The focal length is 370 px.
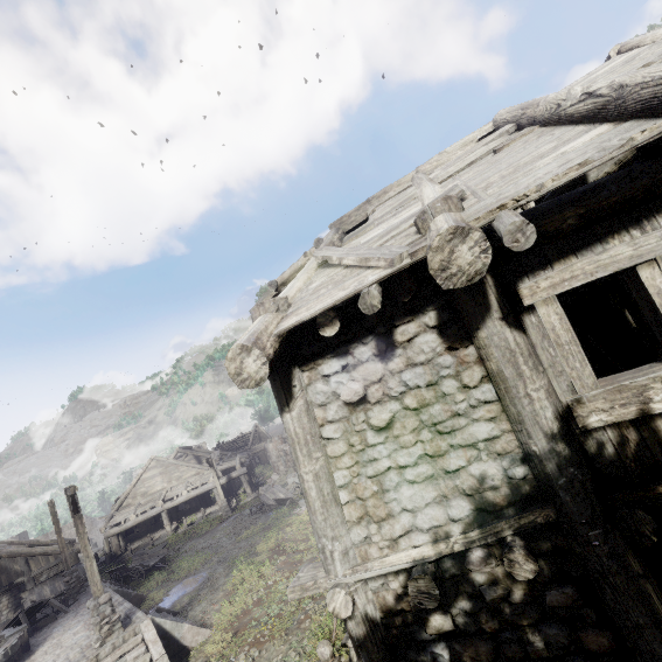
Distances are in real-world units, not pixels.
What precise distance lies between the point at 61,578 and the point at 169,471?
10.2m

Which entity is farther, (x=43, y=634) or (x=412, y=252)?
(x=43, y=634)

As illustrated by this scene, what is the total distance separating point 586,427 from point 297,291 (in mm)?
3951

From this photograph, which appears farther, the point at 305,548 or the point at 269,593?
the point at 305,548

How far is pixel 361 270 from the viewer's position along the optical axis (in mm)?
4534

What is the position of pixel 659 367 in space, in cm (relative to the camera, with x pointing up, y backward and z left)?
(-34, -355, -313)

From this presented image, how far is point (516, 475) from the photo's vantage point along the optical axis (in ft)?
12.5

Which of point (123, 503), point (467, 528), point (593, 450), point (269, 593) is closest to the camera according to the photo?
point (593, 450)

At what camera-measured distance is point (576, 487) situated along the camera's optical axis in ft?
11.5

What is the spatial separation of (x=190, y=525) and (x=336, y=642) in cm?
2554

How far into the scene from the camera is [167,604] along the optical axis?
17330 millimetres

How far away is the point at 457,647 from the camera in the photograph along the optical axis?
3996 mm

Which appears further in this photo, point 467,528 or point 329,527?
point 329,527

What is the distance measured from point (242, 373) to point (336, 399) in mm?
1200

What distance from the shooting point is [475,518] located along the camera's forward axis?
3.95 metres

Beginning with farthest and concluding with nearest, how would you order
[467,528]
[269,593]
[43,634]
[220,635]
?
[43,634] → [269,593] → [220,635] → [467,528]

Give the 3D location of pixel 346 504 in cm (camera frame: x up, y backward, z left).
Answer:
(-206, -453, -18)

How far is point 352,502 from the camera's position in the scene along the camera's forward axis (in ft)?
14.8

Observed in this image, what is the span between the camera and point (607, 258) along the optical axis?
3544mm

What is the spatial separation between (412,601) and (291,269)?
8207mm

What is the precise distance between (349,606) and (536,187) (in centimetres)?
468

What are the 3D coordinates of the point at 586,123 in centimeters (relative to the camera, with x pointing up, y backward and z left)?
(243, -423, -299)

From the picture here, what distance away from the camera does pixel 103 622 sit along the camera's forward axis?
1195 centimetres
